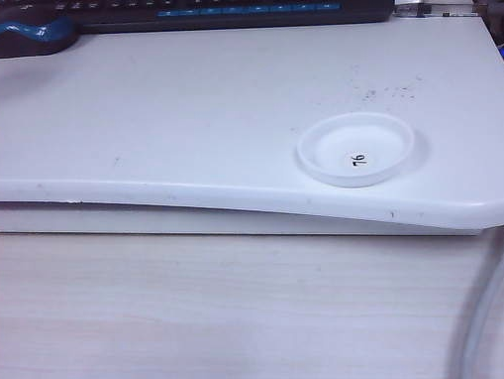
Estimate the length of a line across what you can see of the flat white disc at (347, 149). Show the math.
Real size: about 6.7 cm
Endpoints: (296, 149), (414, 149)
Size in pixels = 414 - 296 = 118 px
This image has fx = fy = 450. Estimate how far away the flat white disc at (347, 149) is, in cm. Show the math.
Depth = focal length * real size / size in pixels = 450 * 6.7 / 118 = 25.6 cm
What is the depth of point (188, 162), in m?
0.279
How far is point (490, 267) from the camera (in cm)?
27.2
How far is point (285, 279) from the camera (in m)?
0.279
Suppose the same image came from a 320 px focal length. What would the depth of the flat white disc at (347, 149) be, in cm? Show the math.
Depth = focal length * real size / size in pixels = 320 * 6.7 / 118 = 18.2 cm
